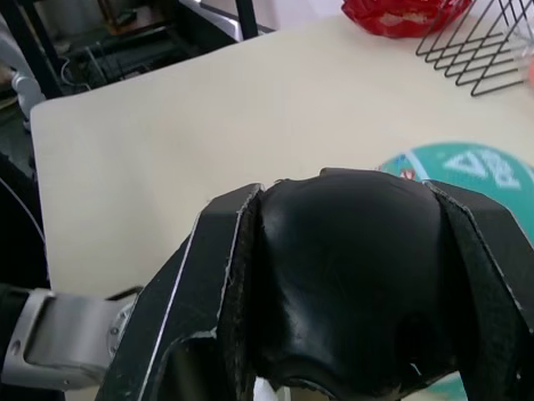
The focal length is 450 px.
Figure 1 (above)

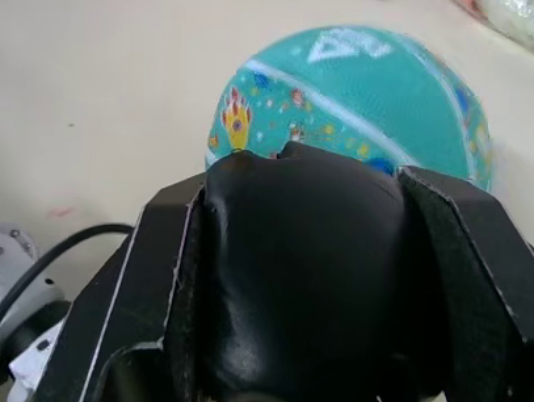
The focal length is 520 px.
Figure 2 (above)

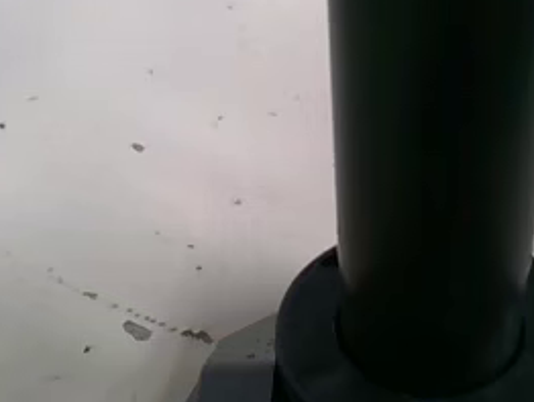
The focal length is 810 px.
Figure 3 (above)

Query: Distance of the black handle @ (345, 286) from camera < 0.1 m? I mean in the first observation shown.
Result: yep
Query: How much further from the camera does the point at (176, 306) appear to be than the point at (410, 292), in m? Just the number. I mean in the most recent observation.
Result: 0.054
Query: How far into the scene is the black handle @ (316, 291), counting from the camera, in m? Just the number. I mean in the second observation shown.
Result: 0.070
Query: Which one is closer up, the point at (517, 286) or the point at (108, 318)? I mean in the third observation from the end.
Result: point at (517, 286)
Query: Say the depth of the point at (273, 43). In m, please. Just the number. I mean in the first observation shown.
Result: 0.849
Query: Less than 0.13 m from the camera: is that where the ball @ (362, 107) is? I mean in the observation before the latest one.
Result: nope
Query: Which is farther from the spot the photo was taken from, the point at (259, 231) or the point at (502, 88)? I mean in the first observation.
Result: point at (502, 88)
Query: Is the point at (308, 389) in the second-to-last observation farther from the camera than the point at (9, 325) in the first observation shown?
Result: nope
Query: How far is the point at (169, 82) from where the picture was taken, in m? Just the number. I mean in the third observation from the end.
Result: 0.789
